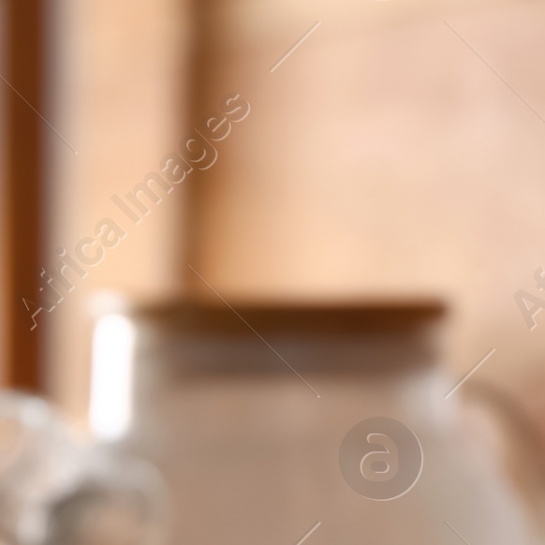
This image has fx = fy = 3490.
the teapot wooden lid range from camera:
27.4 inches.
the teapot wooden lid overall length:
2.7 inches.
